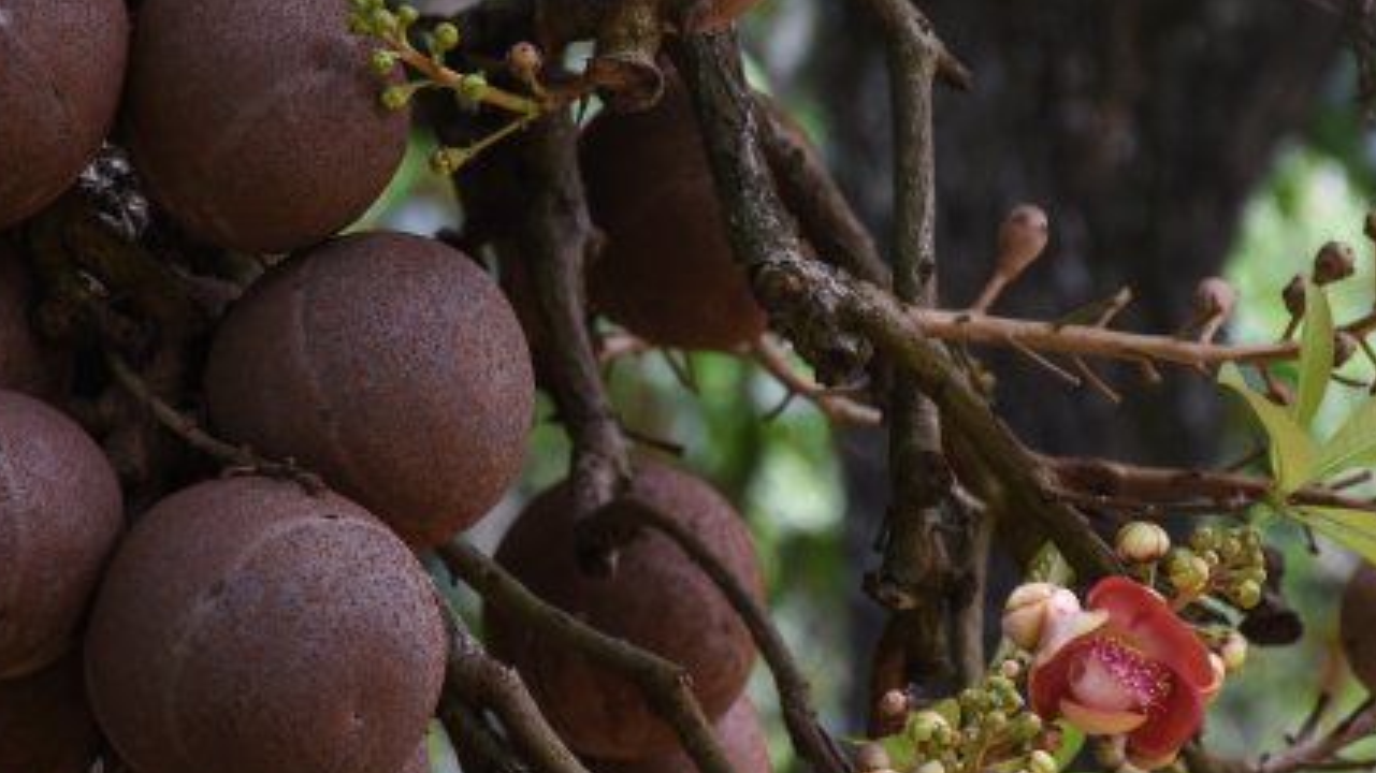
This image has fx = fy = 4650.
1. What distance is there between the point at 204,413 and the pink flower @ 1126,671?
around 0.45 meters
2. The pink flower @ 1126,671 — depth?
around 2.12 meters
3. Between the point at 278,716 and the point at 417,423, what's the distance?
around 0.17 meters
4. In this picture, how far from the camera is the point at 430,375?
around 2.14 meters
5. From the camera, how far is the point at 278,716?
around 2.03 meters
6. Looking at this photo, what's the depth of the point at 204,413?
around 2.20 meters
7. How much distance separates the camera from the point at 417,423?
around 2.13 meters
